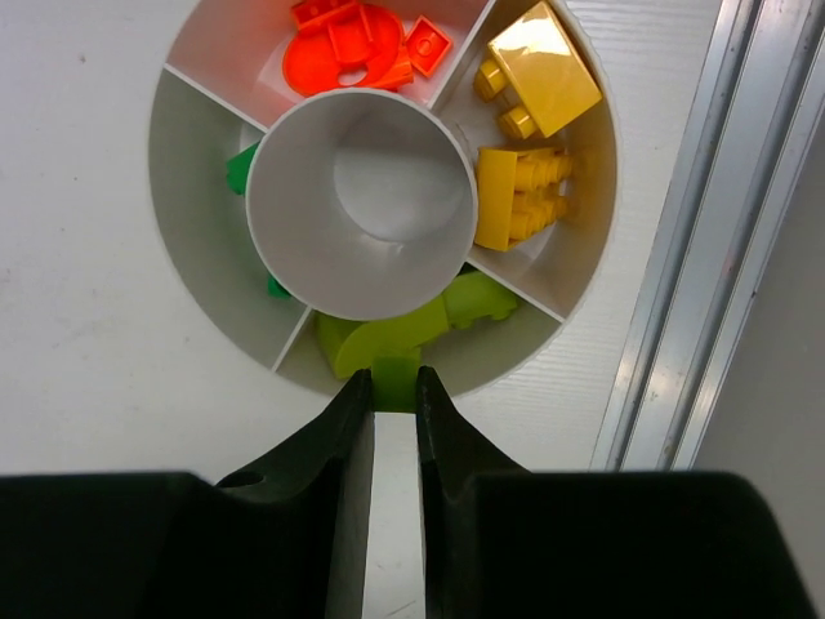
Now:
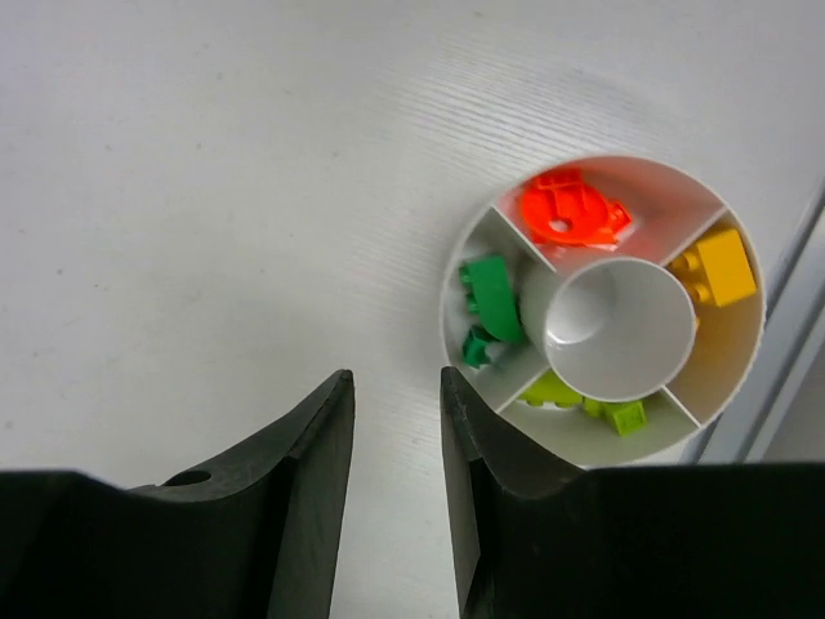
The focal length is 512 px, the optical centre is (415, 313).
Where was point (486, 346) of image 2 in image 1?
hidden
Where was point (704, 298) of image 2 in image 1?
[528, 131]
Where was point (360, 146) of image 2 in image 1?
[104, 41]
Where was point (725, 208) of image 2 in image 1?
out of view
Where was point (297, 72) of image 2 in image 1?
out of view
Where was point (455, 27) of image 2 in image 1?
out of view
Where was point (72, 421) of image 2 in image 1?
out of view
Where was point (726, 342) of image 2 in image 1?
[593, 185]
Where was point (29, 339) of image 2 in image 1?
out of view
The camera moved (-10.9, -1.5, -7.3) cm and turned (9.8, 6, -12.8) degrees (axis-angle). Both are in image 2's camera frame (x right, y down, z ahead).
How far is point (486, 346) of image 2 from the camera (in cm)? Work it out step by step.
In image 1: hidden, so can't triangulate
Depth ≈ 28.5 cm
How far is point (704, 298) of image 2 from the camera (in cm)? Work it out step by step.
In image 1: (528, 131)
Lens distortion: small
Without the rotation = (528, 131) rotated by (-9.8, -6, 12.8) degrees = (495, 248)
Parallax in x = 495 - 704 = -209 px
Pixels from centre = 495 - 415 = 80 px
Depth = (focal length * move right - pixels from centre * move ahead) / parallax = (512 * (-10.9) - 80 * (-7.3)) / (-209) = (-5580.8 - (-584)) / (-209) = -4996.8 / (-209) = 23.9 cm
